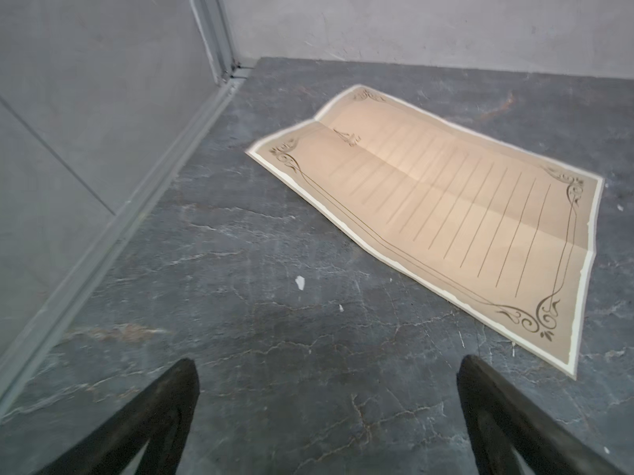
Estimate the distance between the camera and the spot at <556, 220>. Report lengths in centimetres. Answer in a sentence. That's 20.4 centimetres.
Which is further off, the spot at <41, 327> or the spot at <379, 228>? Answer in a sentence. The spot at <41, 327> is further.
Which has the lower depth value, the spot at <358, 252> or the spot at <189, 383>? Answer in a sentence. The spot at <189, 383> is in front.
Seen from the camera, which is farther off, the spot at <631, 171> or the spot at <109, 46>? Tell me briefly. the spot at <109, 46>
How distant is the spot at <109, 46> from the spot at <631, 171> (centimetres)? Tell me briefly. Around 51.3 centimetres, point to point.
